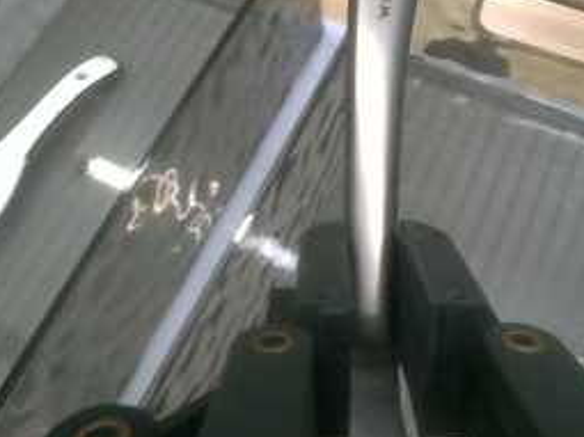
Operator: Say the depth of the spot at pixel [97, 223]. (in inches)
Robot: Approximately 9.7 in
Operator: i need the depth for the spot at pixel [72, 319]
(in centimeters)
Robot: Approximately 16.2 cm
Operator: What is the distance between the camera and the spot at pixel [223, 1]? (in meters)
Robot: Approximately 0.285 m
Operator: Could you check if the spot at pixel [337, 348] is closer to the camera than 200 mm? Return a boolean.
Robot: True
